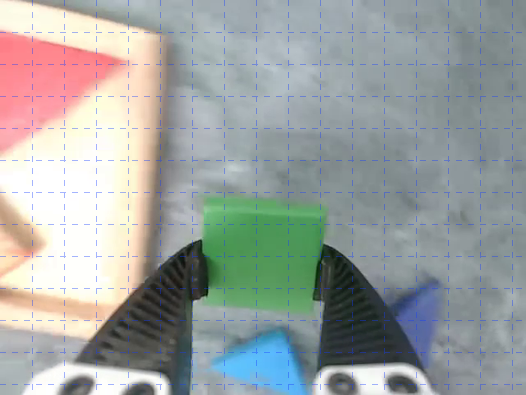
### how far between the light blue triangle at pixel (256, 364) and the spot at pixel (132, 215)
8.3 cm

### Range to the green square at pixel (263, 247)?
12.0 cm

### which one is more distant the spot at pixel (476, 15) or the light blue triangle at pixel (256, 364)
the light blue triangle at pixel (256, 364)

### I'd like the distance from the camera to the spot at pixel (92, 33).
11.9 cm

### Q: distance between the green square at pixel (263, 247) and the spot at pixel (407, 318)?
7.9 cm

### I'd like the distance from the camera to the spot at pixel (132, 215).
14.3 cm

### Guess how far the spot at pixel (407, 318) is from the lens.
15.6 cm

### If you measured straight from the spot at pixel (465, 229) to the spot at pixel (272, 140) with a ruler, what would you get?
8.7 cm

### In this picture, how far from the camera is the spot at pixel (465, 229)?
15.2 cm

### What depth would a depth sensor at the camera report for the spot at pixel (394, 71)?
13.2 cm

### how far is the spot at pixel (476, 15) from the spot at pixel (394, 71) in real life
3.2 cm

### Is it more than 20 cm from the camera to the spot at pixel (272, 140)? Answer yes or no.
no

